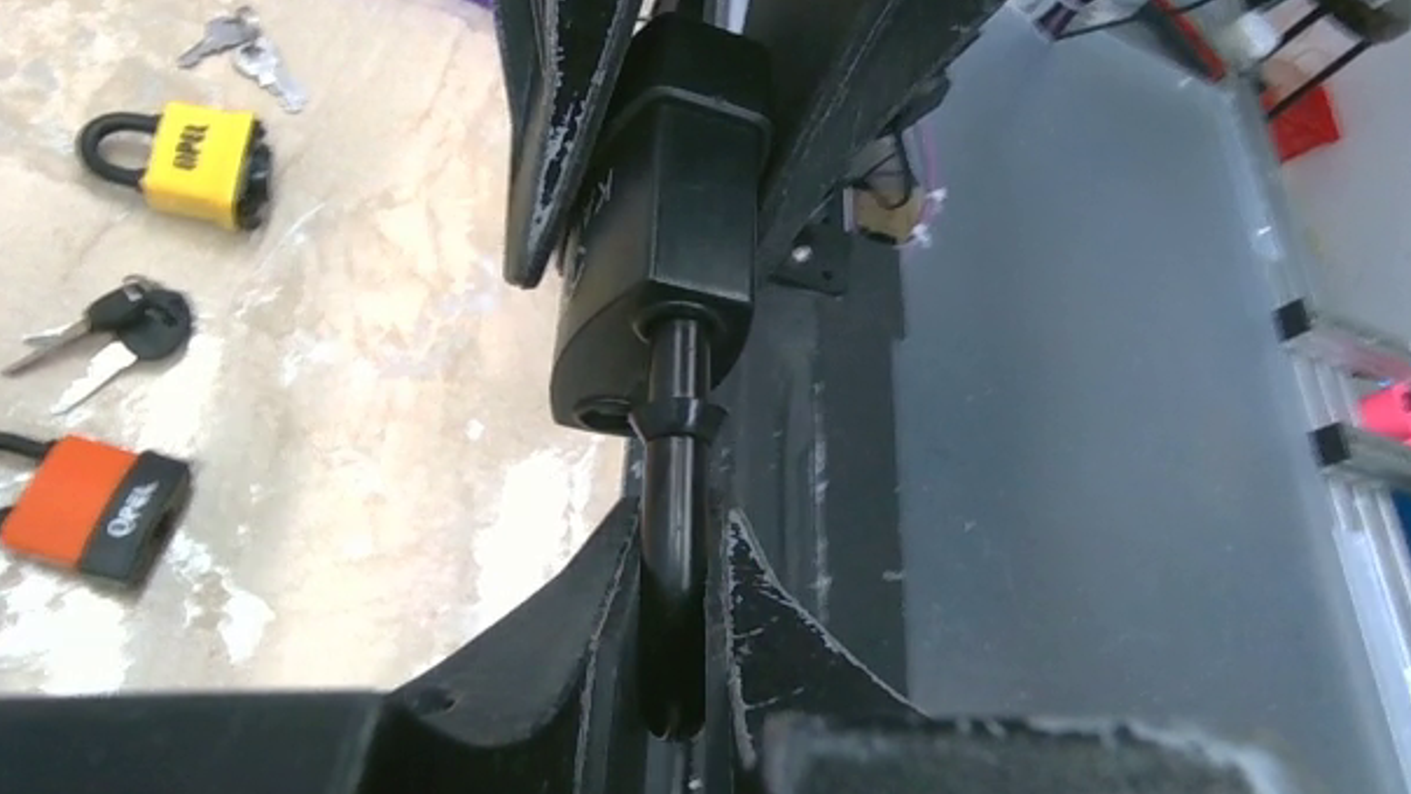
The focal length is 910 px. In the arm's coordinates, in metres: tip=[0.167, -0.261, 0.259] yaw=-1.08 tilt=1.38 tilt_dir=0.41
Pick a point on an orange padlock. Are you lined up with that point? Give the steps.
Orange padlock: at (96, 512)
Spot straight below the gripper: (433, 731)
Offset right in the image ~ -0.124 m
Offset up in the image ~ 0.057 m
Image right, in the arm's axes = (cos(yaw), sin(yaw)) = (cos(-1.08), sin(-1.08)) = (0.471, -0.882)
Image up, in the arm's axes = (-sin(yaw), cos(yaw)) = (0.882, 0.471)
Move = offset right * image right + offset up * image up = -0.124 * (0.471, -0.882) + 0.057 * (0.882, 0.471) = (-0.008, 0.136) m
Goal = tip + move = (0.167, -0.261) + (-0.008, 0.136) = (0.159, -0.125) m
Distance to move = sqrt((-0.008)**2 + 0.136**2) = 0.136 m
Lined up (within 0.02 m)? 0.136 >= 0.02, so no
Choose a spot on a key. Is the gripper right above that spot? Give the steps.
Key: at (122, 307)
Spot straight below the gripper: (433, 731)
Offset right in the image ~ -0.140 m
Offset up in the image ~ 0.137 m
Image right, in the arm's axes = (cos(yaw), sin(yaw)) = (cos(-1.08), sin(-1.08)) = (0.471, -0.882)
Image up, in the arm's axes = (-sin(yaw), cos(yaw)) = (0.882, 0.471)
Move = offset right * image right + offset up * image up = -0.140 * (0.471, -0.882) + 0.137 * (0.882, 0.471) = (0.055, 0.188) m
Goal = tip + move = (0.167, -0.261) + (0.055, 0.188) = (0.222, -0.073) m
Distance to move = sqrt(0.055**2 + 0.188**2) = 0.196 m
Lined up (within 0.02 m)? 0.196 >= 0.02, so no
